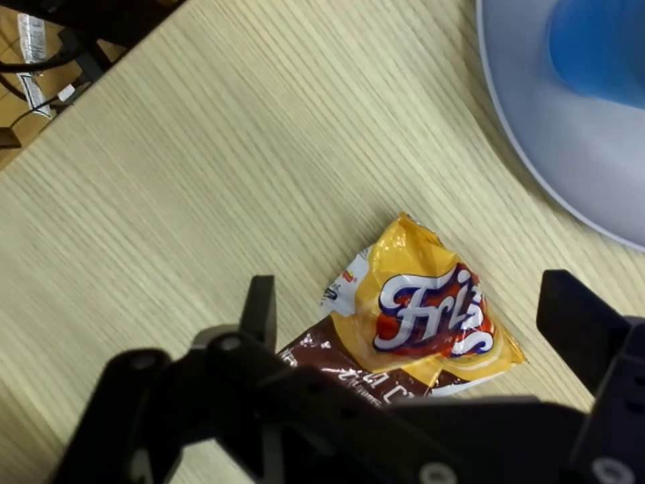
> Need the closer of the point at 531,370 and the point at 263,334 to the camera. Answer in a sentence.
The closer one is the point at 263,334.
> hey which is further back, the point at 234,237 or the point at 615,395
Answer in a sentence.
The point at 234,237, it's more distant.
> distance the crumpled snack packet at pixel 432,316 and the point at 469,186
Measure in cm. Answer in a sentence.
That's roughly 7.4 cm.
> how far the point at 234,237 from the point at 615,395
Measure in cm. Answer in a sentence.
It's about 20.5 cm.
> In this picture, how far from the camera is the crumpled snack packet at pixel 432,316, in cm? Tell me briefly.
Around 23.6 cm.
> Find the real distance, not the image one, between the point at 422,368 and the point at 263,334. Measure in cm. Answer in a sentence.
That's roughly 12.7 cm.
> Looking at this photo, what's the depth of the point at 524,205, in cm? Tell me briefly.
Looks like 26.4 cm.
